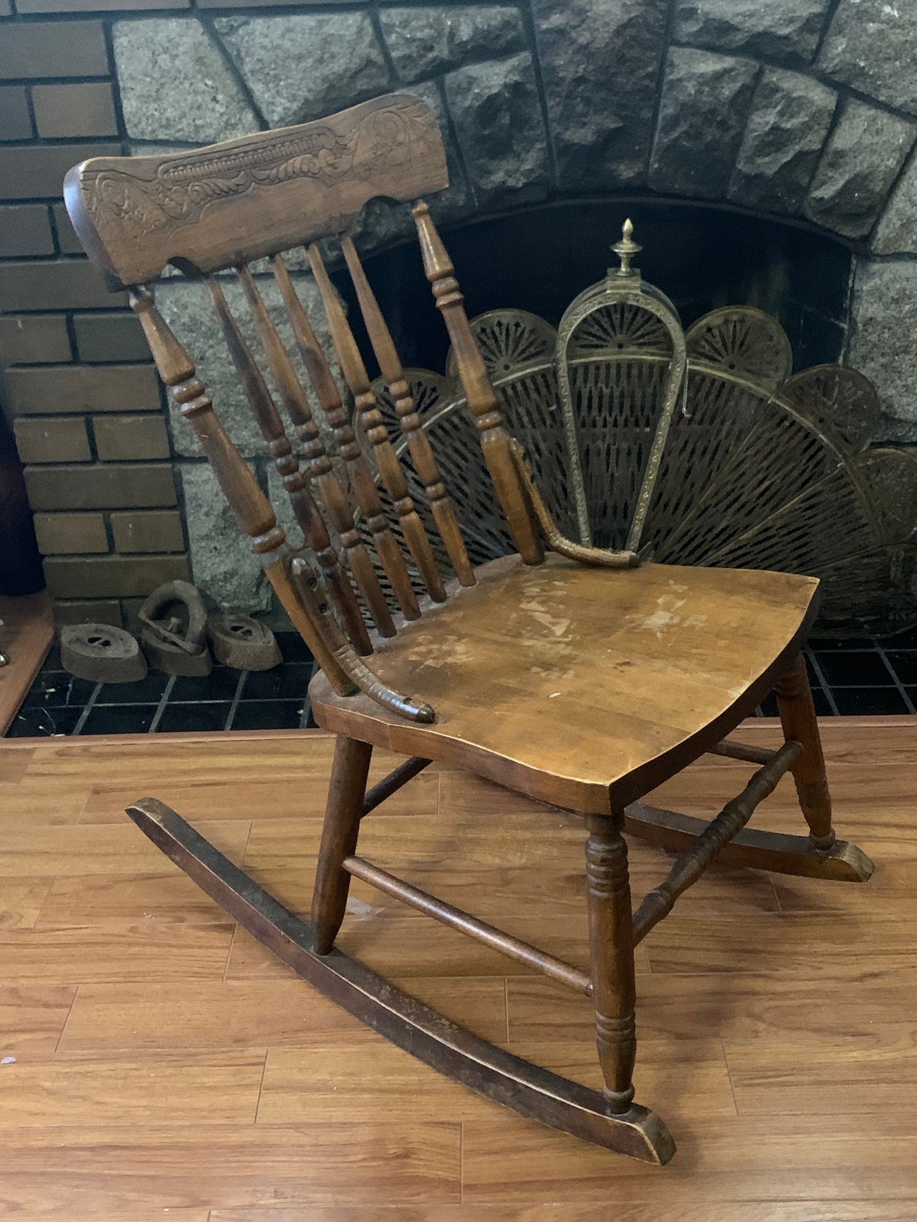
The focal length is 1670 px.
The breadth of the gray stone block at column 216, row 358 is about 0.7 ft.
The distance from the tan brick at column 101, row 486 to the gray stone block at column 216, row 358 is 0.8 ft.
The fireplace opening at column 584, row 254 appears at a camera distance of 7.8 ft.
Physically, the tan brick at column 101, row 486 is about 0.7 ft in length.
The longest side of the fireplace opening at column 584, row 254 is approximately 2.4 ft.
